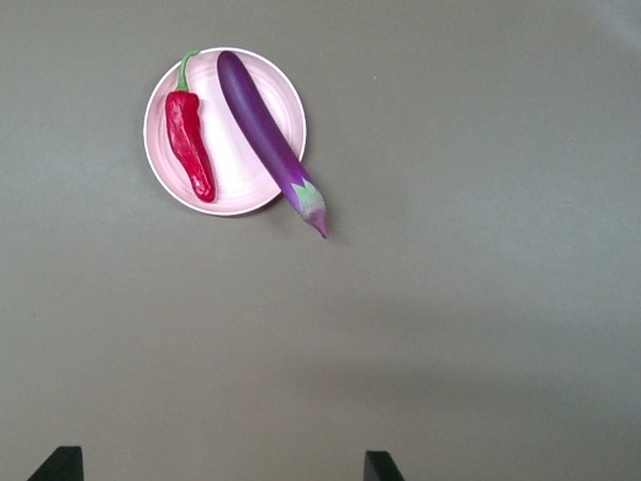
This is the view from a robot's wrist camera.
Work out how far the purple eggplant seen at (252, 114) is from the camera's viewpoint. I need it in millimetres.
551 mm
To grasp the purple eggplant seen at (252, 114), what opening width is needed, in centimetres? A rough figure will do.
4 cm
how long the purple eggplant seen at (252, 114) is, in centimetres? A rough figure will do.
25 cm
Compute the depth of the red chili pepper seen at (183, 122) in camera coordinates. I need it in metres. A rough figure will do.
0.57 m
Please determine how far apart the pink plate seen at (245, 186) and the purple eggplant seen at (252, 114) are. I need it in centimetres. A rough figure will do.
9 cm
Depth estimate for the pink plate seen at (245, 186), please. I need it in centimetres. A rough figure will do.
60 cm
